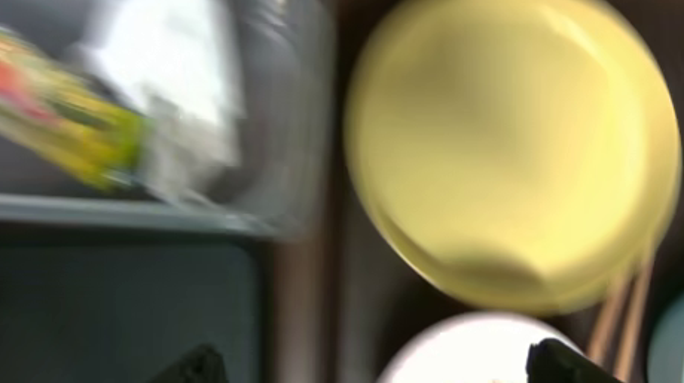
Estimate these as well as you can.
the surface at <220, 150> observed depth: 10.1 in
estimated depth of the surface at <393, 293>: 10.4 in
camera-to-surface at <259, 159> distance: 10.3 in
lens-to-surface at <150, 345> distance: 10.2 in
depth reading for the surface at <186, 82>: 9.4 in
viewer distance to the surface at <85, 91>: 9.7 in
the surface at <421, 144> depth estimate: 10.6 in
